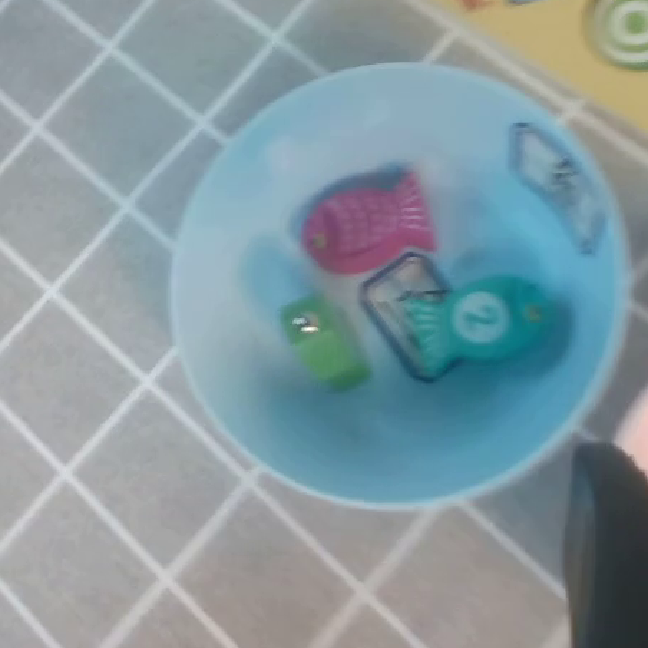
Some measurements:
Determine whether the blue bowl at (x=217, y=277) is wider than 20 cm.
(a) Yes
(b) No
(b)

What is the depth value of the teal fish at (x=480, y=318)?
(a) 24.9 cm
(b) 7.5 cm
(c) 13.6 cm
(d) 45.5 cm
(a)

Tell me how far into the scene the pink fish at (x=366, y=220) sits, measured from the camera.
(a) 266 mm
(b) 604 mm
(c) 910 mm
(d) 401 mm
(a)

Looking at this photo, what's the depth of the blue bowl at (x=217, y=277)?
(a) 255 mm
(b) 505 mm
(a)

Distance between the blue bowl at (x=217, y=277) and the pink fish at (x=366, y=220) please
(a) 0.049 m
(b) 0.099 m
(a)

